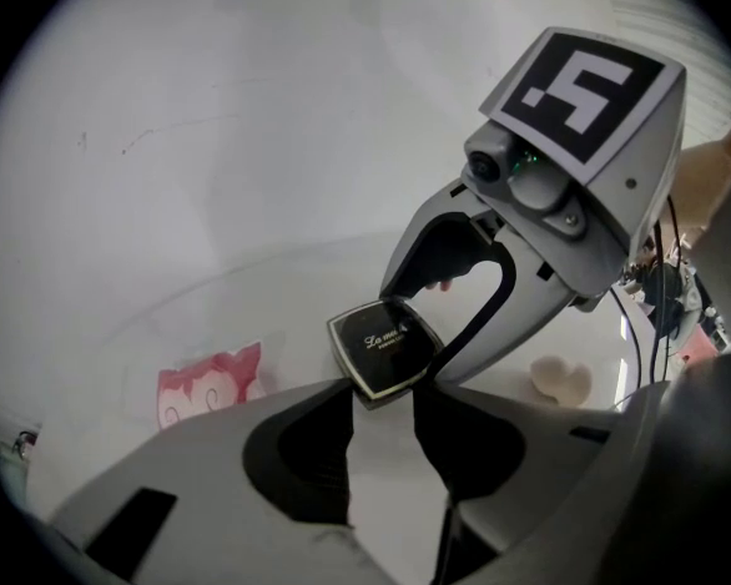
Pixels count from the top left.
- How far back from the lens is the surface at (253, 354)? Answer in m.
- 0.117 m.
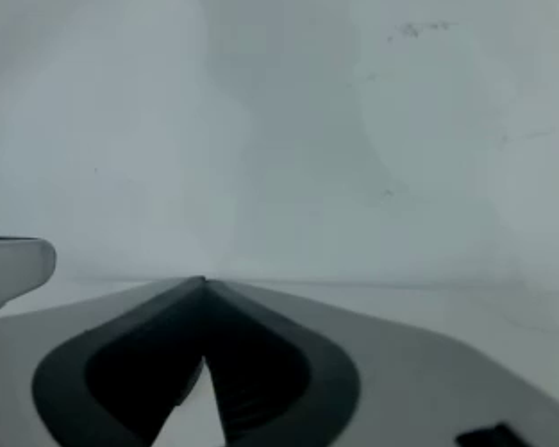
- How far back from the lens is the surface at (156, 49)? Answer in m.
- 0.301 m.
